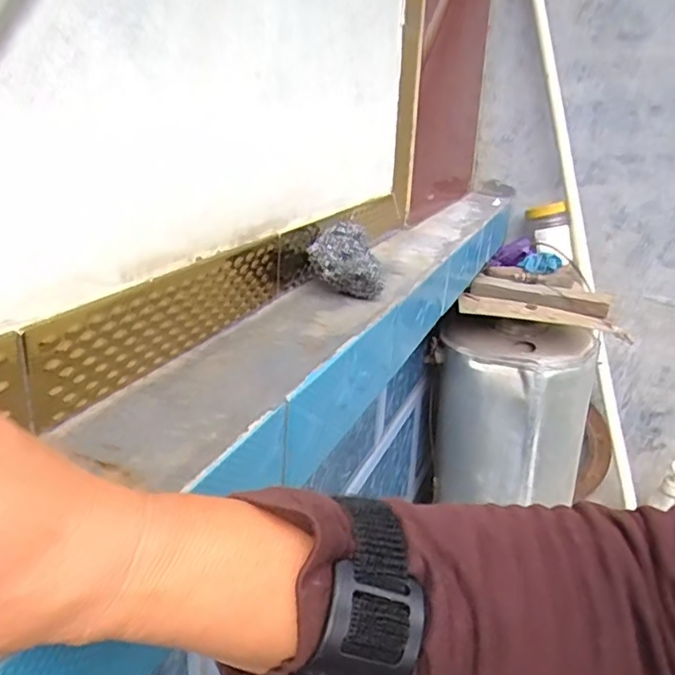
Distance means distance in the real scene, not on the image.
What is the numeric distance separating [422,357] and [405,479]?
0.20m

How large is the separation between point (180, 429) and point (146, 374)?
0.201 feet

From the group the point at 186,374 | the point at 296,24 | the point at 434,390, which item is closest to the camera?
the point at 186,374

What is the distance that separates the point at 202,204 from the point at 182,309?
6.9 cm

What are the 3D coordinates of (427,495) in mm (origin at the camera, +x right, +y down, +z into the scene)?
(161, 284, 1101)

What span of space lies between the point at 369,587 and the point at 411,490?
848mm

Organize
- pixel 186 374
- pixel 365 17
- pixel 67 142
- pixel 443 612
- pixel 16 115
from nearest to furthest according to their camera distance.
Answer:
pixel 443 612
pixel 16 115
pixel 67 142
pixel 186 374
pixel 365 17

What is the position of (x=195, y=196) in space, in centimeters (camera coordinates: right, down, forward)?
(-8.7, -8.7, 37.7)

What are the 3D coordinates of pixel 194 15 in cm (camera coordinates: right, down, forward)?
(-8.2, -18.4, 35.0)

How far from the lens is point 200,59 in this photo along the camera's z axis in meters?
0.36

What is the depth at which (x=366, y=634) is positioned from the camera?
19.0 cm

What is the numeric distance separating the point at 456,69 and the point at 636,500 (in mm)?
857

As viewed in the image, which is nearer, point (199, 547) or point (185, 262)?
point (199, 547)

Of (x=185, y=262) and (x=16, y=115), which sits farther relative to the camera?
(x=185, y=262)

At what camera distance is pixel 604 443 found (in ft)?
3.73

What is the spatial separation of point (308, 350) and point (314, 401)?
42mm

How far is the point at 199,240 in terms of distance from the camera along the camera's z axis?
38.8cm

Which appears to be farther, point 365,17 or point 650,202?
point 650,202

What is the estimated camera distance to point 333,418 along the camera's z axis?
41.2cm

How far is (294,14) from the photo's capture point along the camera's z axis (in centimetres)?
43.9

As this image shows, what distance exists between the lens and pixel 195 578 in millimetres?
183

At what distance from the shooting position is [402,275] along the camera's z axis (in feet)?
1.94

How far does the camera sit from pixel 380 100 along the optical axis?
642 millimetres
